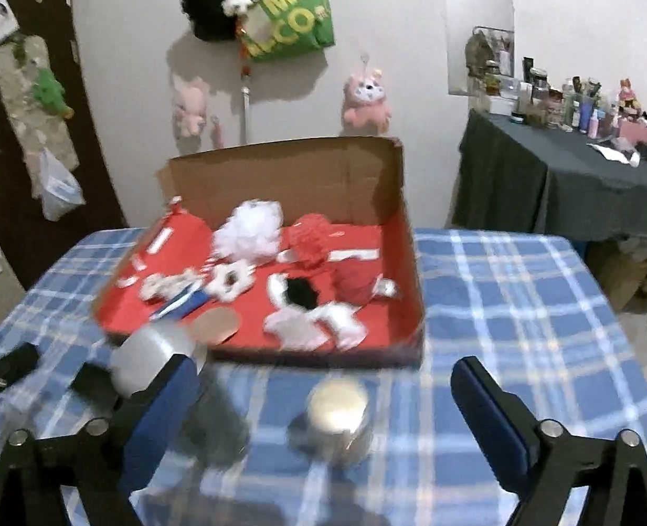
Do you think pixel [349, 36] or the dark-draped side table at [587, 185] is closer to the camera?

The dark-draped side table at [587, 185]

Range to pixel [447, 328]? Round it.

32 centimetres

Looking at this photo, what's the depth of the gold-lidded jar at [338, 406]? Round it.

18 centimetres

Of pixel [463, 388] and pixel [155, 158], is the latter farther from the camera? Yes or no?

Yes

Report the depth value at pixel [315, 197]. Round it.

47 centimetres

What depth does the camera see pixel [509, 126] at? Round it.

88 centimetres

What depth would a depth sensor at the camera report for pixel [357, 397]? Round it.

19 centimetres

